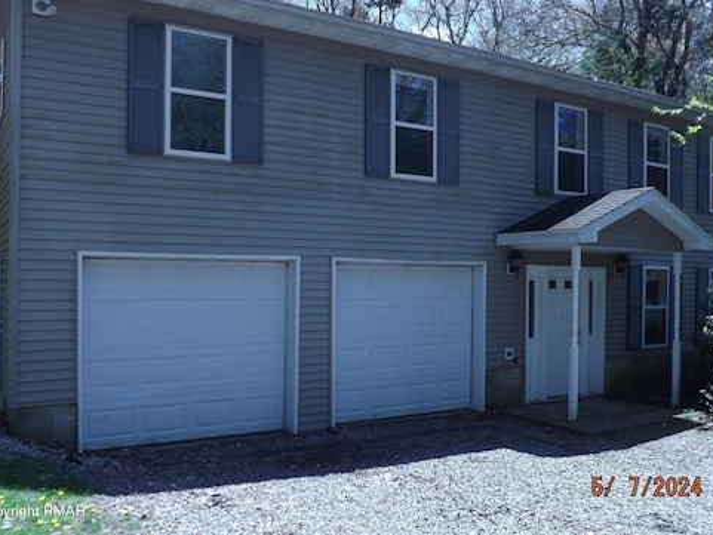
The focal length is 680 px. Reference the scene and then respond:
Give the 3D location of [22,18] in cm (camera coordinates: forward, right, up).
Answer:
(676, -322, 241)

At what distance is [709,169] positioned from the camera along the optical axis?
1254 centimetres

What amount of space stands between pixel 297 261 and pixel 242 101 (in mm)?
1946

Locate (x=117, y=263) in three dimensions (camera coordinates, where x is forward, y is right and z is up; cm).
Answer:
(733, -252, 5)

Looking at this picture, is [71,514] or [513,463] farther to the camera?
[513,463]

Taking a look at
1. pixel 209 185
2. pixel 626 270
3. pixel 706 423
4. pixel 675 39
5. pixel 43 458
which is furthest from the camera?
pixel 675 39

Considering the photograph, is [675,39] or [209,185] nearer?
[209,185]

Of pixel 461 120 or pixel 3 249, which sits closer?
pixel 3 249

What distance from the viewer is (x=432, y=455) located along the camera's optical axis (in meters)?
7.34

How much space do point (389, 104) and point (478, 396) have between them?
4.29m

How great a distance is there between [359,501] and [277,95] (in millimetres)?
4733

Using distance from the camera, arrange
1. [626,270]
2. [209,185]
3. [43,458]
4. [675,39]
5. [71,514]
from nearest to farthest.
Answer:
[71,514], [43,458], [209,185], [626,270], [675,39]

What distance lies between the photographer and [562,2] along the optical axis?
1921 centimetres

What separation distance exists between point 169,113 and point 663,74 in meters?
15.9

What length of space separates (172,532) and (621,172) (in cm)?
934

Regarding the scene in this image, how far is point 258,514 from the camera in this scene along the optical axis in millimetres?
5338

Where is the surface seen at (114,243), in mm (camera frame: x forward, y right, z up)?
(7158, -2488, 245)

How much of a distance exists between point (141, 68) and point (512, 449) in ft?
19.1

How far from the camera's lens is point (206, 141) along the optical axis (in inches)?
301

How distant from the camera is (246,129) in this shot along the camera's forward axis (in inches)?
307

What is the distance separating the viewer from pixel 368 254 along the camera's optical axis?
8.67 meters

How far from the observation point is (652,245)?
945cm

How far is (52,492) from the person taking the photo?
212 inches
